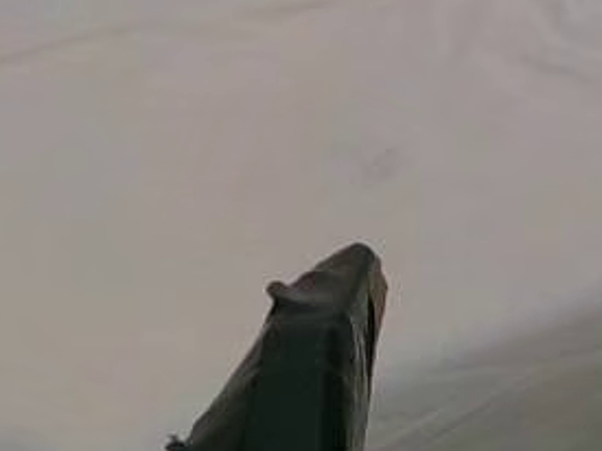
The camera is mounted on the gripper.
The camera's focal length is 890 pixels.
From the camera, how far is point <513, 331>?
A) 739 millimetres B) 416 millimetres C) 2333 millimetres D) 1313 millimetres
B) 416 millimetres
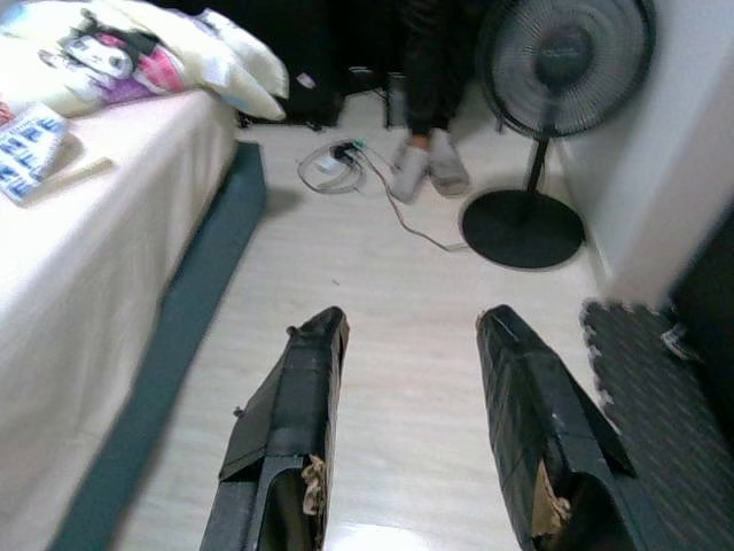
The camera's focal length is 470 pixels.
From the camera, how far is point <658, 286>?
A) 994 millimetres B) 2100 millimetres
A) 994 millimetres
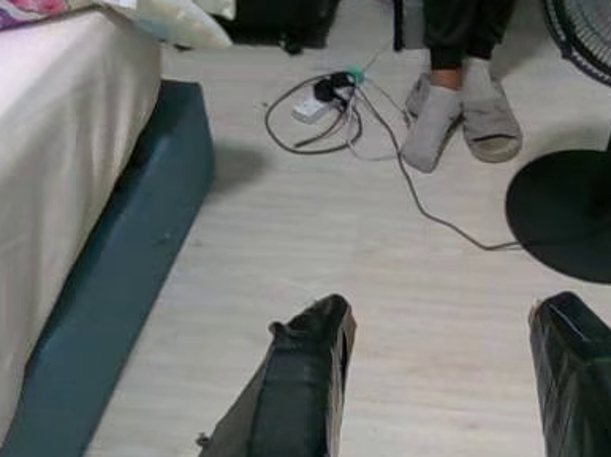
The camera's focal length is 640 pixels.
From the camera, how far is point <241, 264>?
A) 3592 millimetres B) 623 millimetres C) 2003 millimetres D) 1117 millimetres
D) 1117 millimetres
